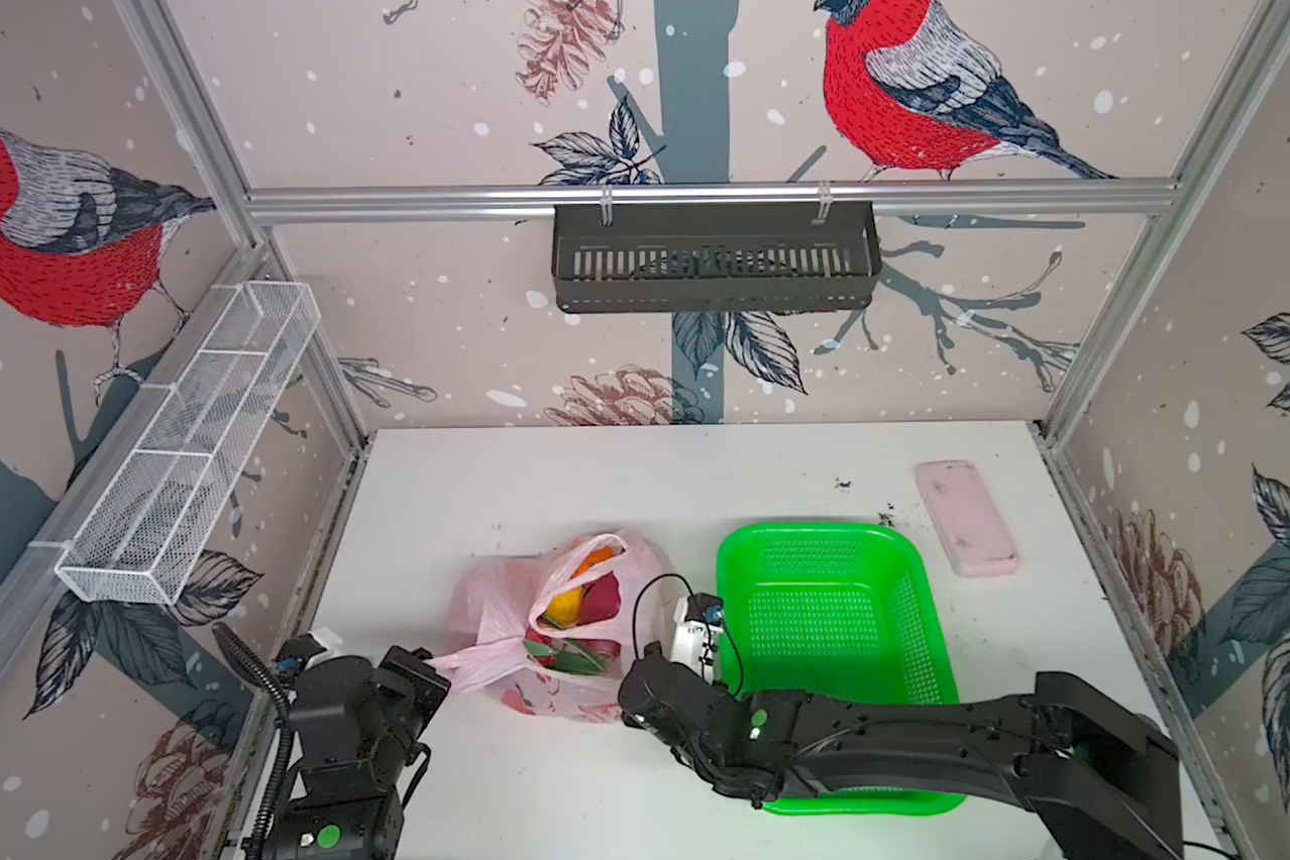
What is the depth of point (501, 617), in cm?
80.1
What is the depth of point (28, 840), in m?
0.649
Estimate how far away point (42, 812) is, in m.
0.665
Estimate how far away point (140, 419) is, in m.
0.754
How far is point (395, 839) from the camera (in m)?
0.556
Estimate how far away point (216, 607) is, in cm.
92.3
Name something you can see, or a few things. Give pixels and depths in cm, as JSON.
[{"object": "white wire mesh shelf", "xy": [172, 467], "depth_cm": 77.9}]
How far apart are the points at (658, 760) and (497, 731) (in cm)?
19.8
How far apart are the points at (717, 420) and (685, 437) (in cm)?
6.5
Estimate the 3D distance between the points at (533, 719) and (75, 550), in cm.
48.4
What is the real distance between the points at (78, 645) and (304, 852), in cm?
38.9
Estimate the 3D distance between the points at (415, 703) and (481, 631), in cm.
11.7
